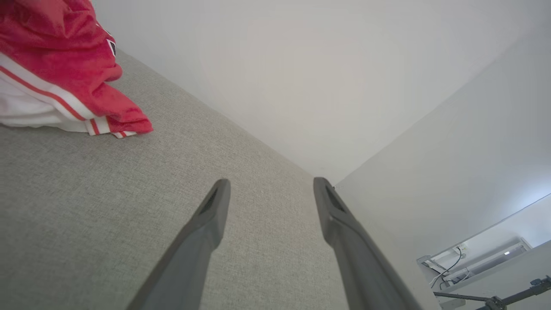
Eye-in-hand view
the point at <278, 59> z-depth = 54 centimetres
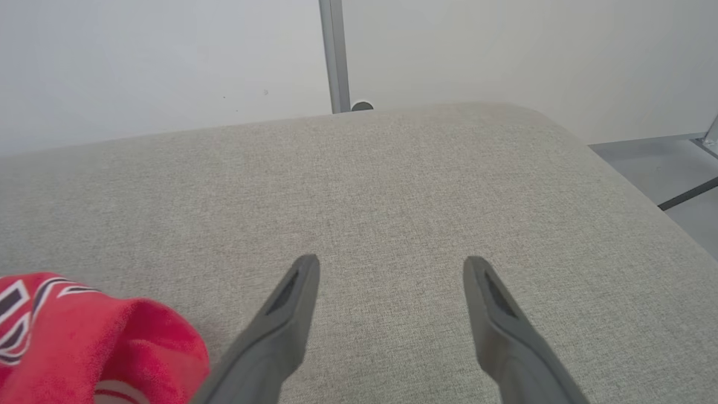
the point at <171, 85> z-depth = 56 centimetres
